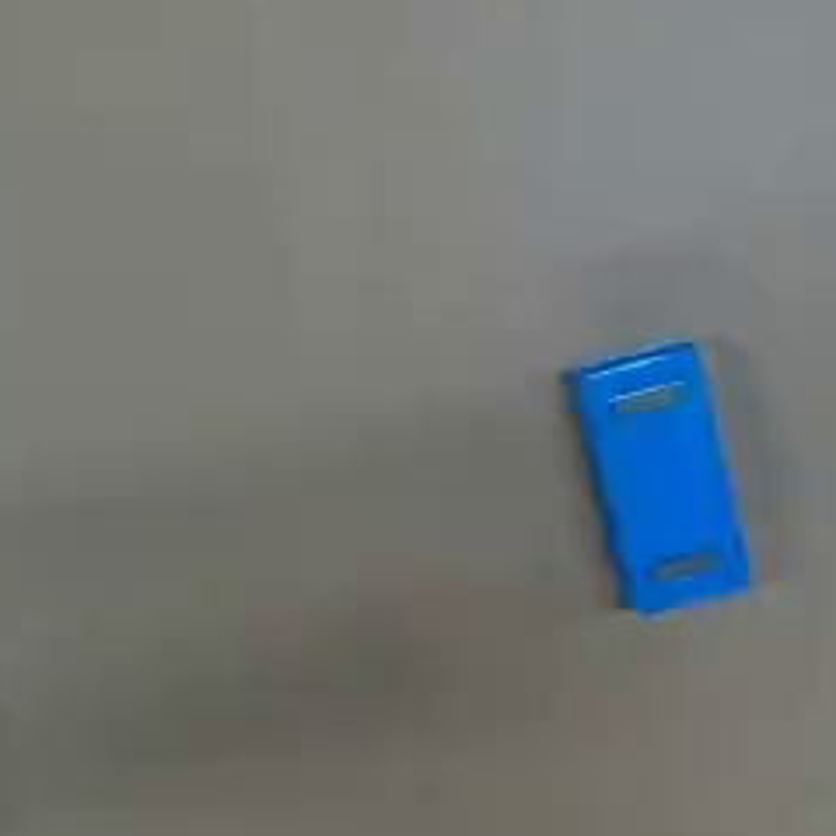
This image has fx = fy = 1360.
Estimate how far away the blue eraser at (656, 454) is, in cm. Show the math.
Physical size ≈ 10.8 cm
Edge pixels: (633, 356), (693, 604)
Size in the image = √((693 - 633)² + (604 - 356)²) = 255 px
Depth = focal length · physical size / size in the image = 1360 · 10.8 / 255 = 57.6 cm
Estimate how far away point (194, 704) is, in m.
0.616
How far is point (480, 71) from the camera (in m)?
0.573
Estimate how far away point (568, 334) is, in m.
0.588
